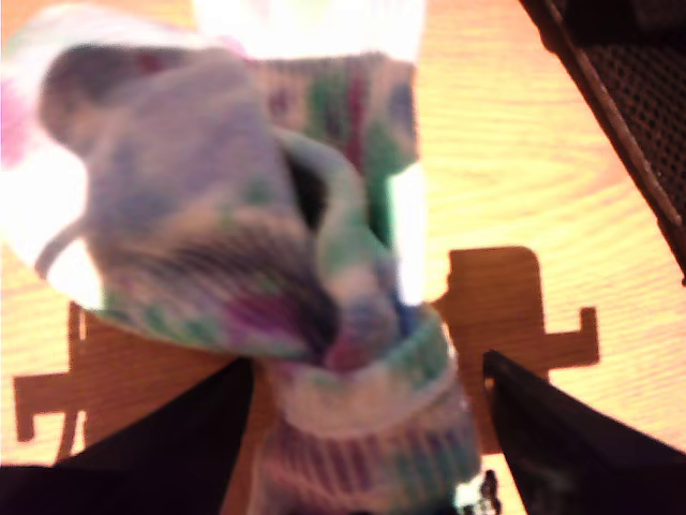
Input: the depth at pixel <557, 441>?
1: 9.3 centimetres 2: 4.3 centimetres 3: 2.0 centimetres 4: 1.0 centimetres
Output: 1
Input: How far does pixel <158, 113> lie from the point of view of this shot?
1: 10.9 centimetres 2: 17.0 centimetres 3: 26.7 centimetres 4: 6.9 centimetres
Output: 1
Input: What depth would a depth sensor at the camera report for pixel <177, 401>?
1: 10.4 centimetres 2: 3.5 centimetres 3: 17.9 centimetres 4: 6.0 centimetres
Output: 1
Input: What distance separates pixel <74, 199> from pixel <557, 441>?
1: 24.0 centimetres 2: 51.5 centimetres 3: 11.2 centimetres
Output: 3
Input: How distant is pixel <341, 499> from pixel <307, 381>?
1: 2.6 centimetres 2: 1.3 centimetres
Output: 1
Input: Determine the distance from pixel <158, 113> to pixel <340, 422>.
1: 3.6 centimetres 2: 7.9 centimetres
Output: 2
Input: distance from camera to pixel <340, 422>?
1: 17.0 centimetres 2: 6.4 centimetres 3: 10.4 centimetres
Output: 3
